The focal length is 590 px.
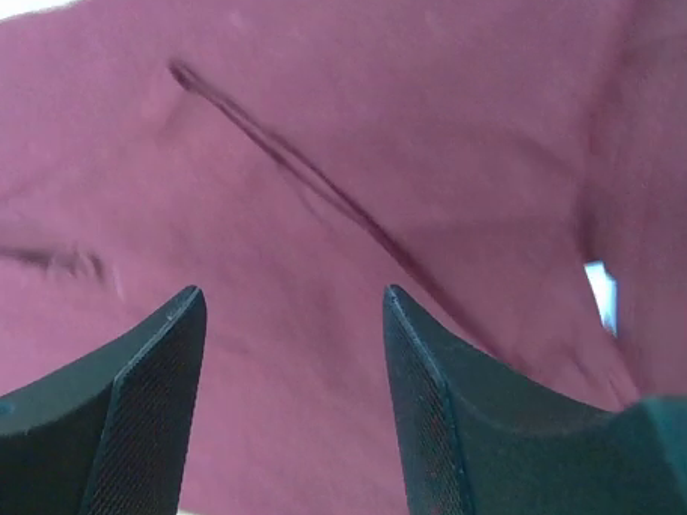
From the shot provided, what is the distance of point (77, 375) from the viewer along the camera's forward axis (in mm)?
90

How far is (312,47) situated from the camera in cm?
19.6

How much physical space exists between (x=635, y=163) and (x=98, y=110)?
0.201m

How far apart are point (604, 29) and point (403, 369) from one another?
11.9cm

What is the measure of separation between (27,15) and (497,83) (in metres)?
0.196

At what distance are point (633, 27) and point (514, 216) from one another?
2.53 inches

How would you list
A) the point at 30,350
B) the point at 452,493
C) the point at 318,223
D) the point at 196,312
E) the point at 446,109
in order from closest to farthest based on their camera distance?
1. the point at 452,493
2. the point at 196,312
3. the point at 446,109
4. the point at 318,223
5. the point at 30,350

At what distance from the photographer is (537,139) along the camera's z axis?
184 millimetres

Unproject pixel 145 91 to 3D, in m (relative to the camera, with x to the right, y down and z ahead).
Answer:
(-0.079, -0.066, 0.228)

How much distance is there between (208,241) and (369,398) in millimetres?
88

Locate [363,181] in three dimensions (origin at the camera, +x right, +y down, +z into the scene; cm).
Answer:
(0.7, -2.7, 20.6)

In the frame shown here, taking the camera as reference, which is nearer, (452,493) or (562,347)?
(452,493)

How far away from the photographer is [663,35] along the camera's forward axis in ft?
0.540

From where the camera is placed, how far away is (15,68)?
0.248 meters

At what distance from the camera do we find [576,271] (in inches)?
7.61

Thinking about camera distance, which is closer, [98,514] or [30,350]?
[98,514]

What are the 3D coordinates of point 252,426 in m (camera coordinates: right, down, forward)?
(-0.039, 0.073, 0.257)

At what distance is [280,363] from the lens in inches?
9.54

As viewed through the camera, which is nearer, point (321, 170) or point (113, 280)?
point (321, 170)

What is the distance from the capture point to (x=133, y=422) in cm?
9.3

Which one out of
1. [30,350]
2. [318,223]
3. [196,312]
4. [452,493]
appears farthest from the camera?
[30,350]

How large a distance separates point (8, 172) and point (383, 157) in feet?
0.601

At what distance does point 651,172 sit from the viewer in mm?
176
